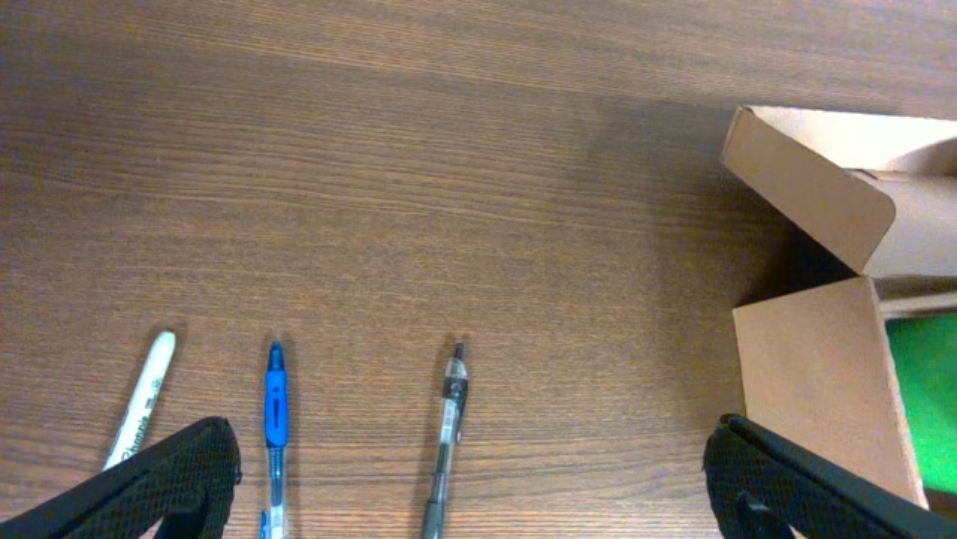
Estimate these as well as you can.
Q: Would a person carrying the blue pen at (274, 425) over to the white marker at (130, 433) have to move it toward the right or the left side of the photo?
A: Left
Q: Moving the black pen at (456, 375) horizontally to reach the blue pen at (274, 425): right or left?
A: Left
